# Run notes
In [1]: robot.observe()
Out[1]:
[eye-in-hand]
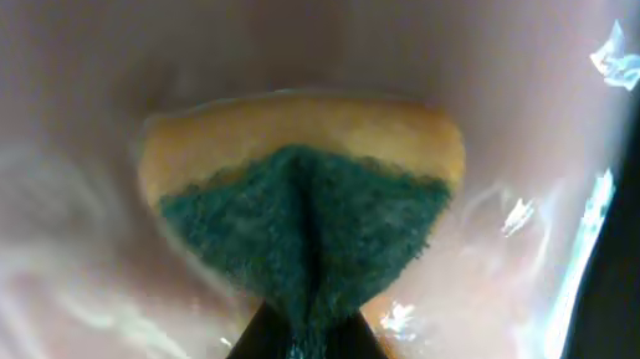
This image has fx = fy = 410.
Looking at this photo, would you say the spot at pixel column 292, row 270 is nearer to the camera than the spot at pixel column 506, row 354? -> Yep.
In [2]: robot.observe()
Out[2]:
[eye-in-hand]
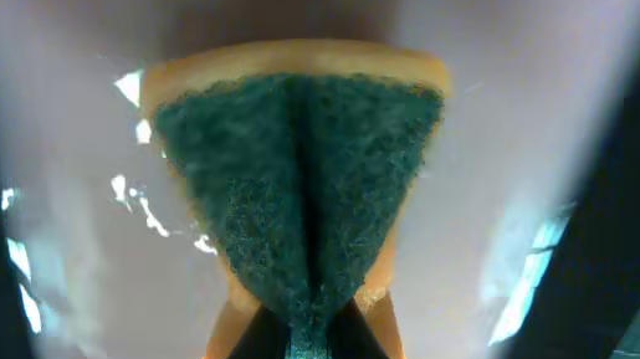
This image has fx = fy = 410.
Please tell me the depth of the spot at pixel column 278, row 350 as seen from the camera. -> Depth: 6.5 centimetres.
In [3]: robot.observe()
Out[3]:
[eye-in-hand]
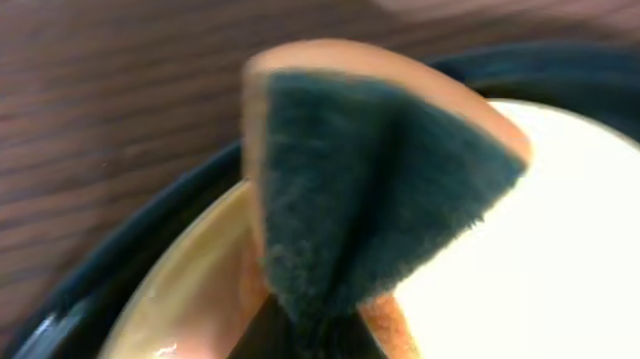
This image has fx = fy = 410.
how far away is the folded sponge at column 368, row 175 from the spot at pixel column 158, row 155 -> It comes to 5.7 centimetres.
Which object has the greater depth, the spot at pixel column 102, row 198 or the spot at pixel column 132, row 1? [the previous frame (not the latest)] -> The spot at pixel column 102, row 198, I'd say.
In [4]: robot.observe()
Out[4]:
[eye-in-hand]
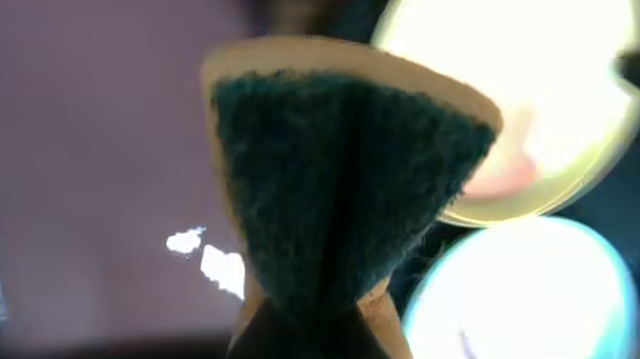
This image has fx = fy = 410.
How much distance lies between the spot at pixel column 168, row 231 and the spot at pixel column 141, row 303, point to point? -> About 5.4 centimetres, straight-line.
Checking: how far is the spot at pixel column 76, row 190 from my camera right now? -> It's roughly 22.9 centimetres from the lens.
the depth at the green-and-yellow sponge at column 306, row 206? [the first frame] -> Somewhere near 8.2 centimetres.
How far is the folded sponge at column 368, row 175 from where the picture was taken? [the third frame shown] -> The folded sponge at column 368, row 175 sits about 9.2 centimetres away.
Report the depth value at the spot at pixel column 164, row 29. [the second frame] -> Close to 9.1 centimetres.
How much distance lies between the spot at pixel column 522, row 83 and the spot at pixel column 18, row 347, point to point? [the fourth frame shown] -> Straight line: 36.6 centimetres.
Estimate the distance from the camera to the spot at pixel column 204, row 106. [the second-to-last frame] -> Maybe 10.9 centimetres.
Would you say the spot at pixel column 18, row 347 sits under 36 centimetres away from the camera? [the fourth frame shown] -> Yep.
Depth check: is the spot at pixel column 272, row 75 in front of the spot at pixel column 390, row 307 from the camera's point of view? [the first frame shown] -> Yep.
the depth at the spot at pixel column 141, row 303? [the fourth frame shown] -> 26.0 centimetres, roughly.
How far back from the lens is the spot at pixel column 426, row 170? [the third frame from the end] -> Around 11.7 centimetres.
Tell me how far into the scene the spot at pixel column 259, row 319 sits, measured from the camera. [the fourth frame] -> I'd say 7.4 centimetres.
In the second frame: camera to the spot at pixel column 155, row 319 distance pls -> Around 13.5 centimetres.
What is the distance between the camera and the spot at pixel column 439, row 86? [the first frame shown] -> That's 8.2 centimetres.
